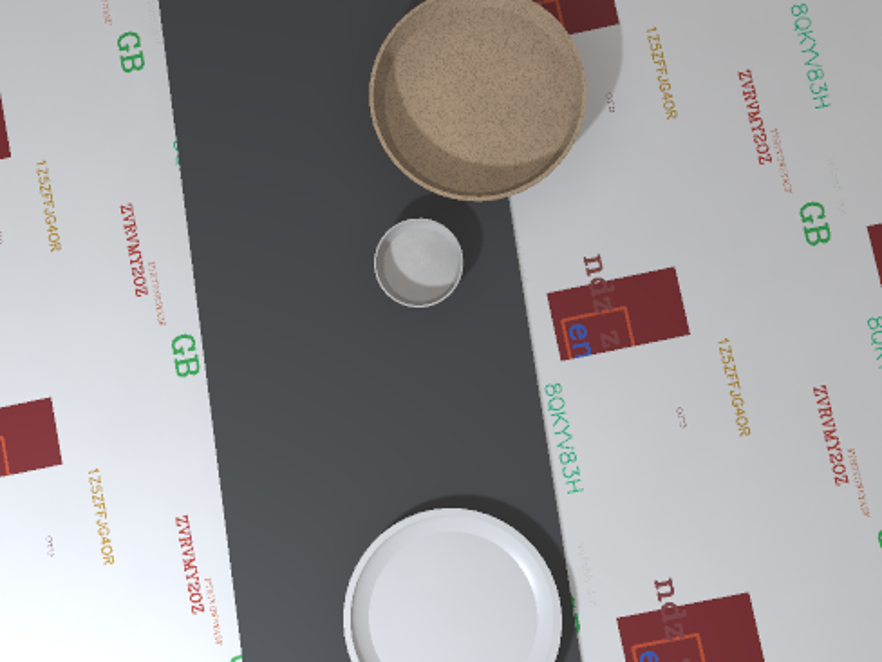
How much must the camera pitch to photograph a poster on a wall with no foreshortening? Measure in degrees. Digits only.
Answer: 85
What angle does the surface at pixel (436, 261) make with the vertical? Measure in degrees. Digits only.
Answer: 90
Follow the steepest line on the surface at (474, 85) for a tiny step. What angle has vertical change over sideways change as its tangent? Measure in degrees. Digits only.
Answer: 0
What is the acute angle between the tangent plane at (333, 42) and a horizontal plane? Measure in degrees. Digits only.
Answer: 0
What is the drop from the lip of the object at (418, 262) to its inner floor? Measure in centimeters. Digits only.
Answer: 1.3
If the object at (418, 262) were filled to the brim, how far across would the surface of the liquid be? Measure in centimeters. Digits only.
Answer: 5.7
